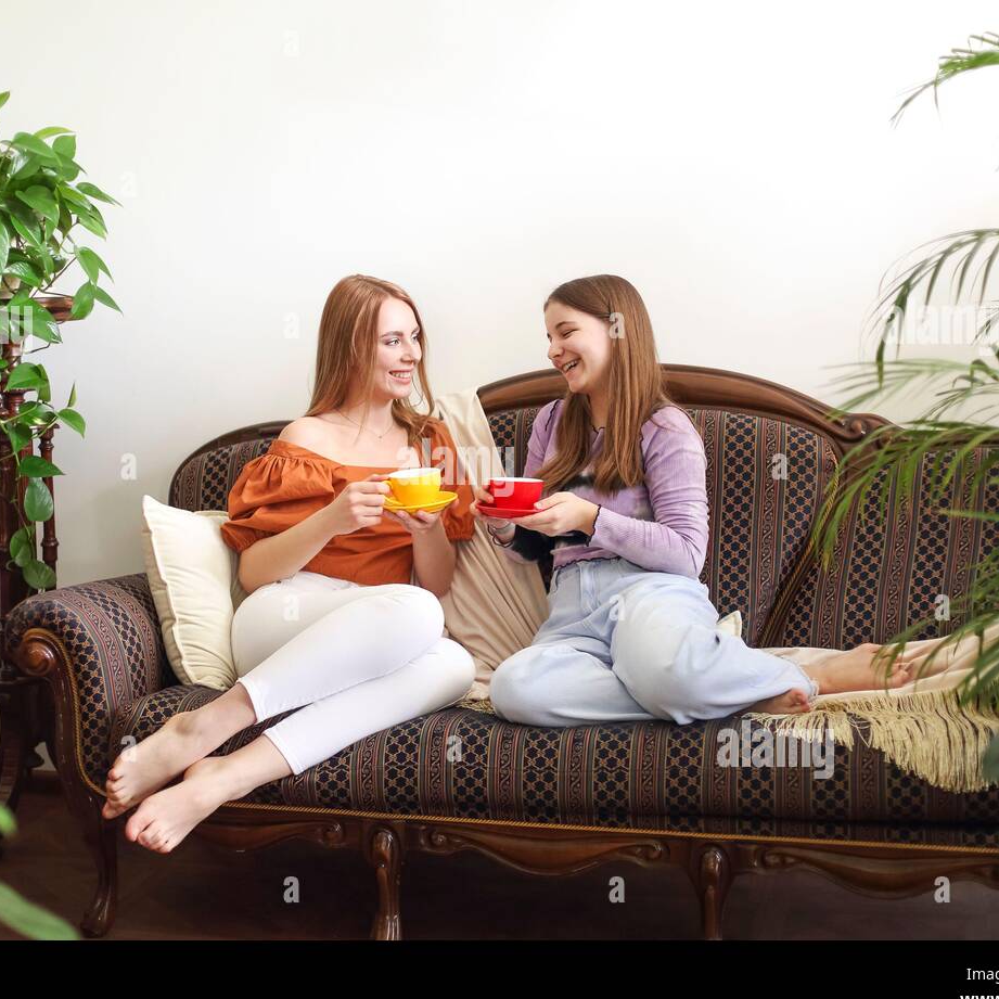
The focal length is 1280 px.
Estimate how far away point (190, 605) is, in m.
2.531
